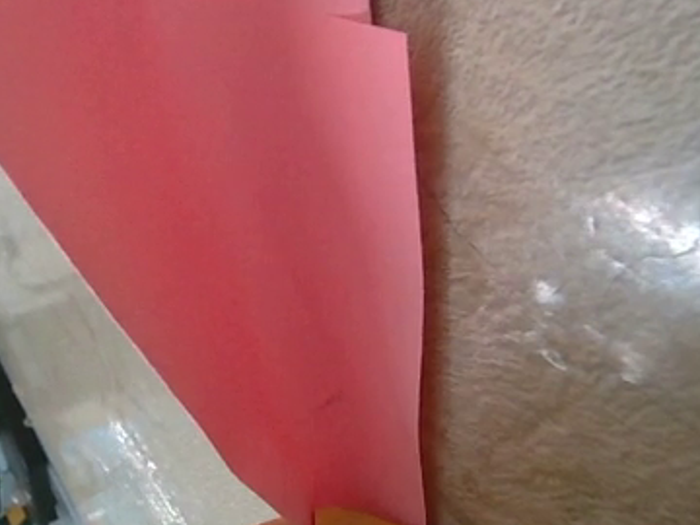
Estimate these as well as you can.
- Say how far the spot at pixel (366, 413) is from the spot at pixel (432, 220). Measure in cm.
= 2.7
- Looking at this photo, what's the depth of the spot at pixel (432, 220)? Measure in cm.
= 6.8
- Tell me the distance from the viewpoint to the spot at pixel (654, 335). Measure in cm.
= 5.3
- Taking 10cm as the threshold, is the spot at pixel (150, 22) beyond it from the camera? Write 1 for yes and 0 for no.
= 0
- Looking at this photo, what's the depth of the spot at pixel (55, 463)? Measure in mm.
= 337
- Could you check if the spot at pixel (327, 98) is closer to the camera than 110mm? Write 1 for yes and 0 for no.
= 1
